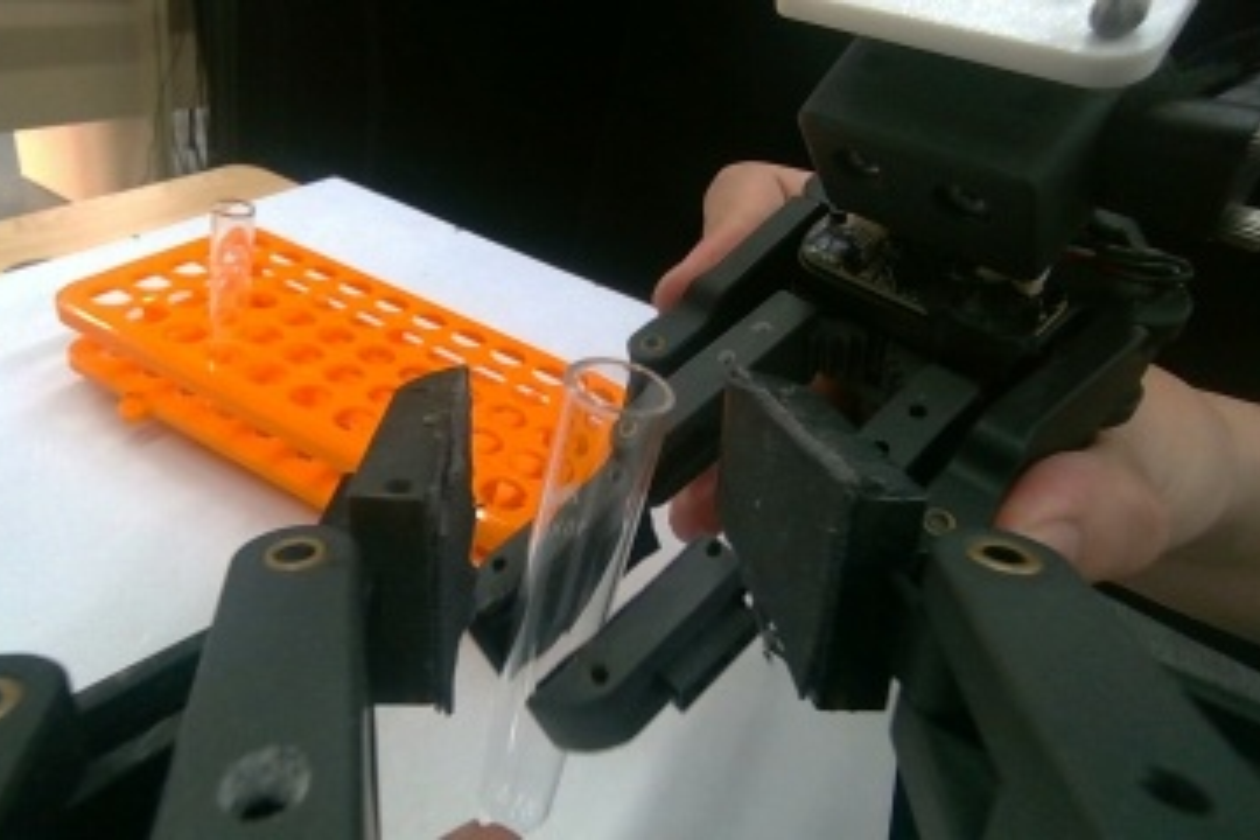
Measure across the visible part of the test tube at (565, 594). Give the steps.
True span ≈ 1.5 cm
Edge pixels: (523, 582), (610, 607)
Span in pixels = sqrt((610 - 523)^2 + (607 - 582)^2) = 91 px
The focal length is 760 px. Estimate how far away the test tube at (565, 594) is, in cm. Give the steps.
Distance = focal length * true span / span in pixels = 760 * 1.5 / 91 = 12.5 cm
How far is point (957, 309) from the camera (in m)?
0.131
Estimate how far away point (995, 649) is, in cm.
5.8
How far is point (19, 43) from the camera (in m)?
1.425
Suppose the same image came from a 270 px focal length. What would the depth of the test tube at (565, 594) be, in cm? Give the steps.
Distance = focal length * true span / span in pixels = 270 * 1.5 / 91 = 4.5 cm
